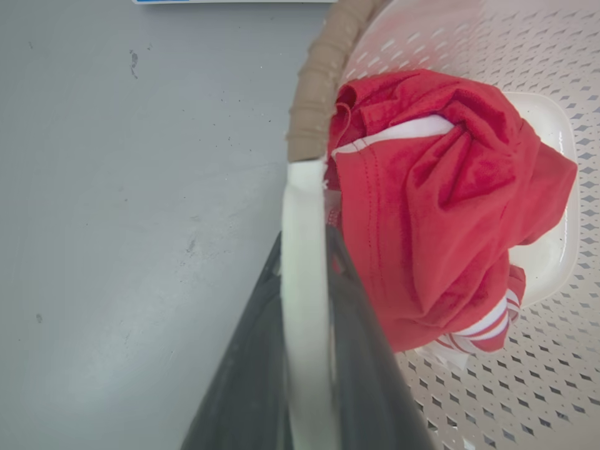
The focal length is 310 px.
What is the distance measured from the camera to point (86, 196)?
0.47 metres

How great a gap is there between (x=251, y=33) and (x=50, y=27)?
0.29 metres

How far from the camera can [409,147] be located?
0.505ft

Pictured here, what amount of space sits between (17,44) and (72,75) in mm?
92

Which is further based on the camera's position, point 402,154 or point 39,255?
point 39,255

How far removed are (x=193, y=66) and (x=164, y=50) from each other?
48 millimetres

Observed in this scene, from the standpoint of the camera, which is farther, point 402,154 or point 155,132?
point 155,132

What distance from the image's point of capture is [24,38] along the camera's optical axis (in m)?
0.44

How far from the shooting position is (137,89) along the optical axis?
1.511 ft

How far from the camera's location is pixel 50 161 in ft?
1.51

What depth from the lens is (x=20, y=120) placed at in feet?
1.48

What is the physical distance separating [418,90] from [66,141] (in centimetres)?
50.9

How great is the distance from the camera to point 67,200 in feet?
1.52

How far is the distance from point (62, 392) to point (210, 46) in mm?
508

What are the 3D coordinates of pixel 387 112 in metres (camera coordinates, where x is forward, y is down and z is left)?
(0.163, -0.062, -0.048)

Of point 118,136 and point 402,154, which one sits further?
point 118,136

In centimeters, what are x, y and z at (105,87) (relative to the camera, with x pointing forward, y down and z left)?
(45.6, -20.5, 28.7)

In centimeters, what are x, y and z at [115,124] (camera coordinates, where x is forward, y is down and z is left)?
(46.2, -15.0, 27.4)

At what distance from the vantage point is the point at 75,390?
382mm

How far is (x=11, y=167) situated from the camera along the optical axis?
455mm

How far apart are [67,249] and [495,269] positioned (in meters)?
0.54
